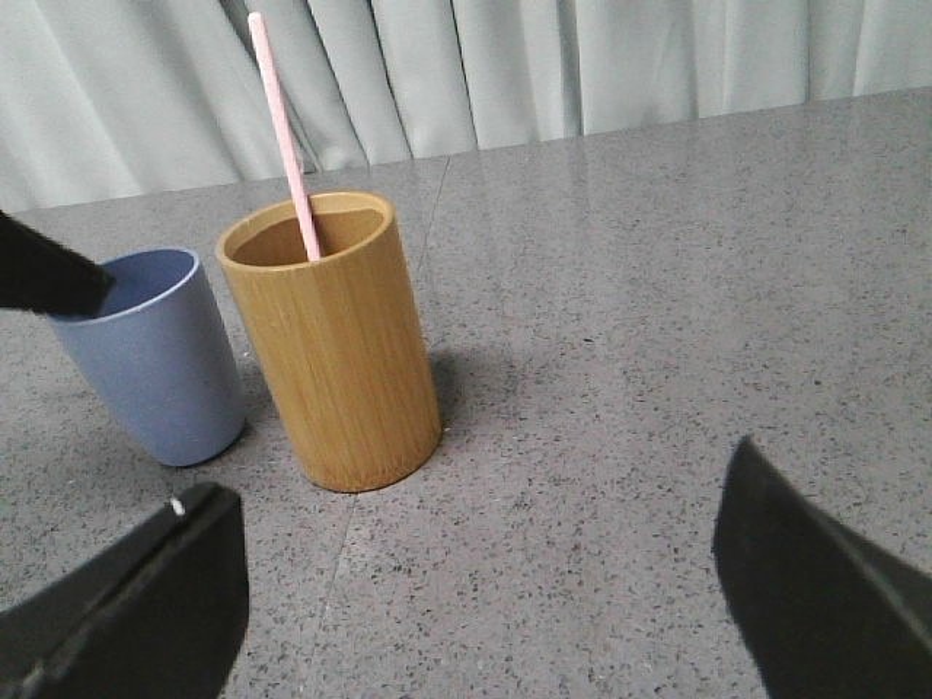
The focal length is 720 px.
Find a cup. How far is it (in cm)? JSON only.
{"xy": [331, 321], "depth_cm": 30.9}
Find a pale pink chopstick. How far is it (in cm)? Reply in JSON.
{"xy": [257, 25], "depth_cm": 32.9}
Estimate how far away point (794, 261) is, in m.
0.478
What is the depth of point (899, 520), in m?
0.301
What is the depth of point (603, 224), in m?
0.568
